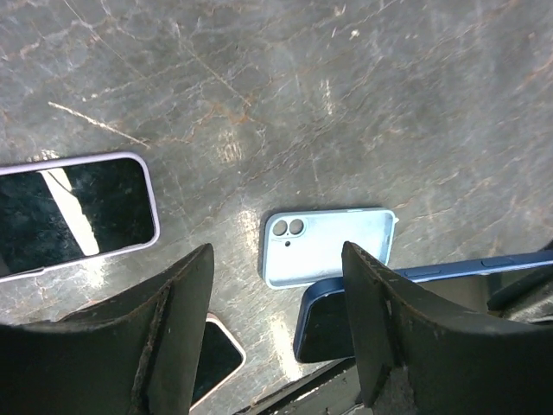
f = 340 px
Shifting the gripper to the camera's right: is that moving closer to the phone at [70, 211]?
no
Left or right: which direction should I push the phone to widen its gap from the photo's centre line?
left
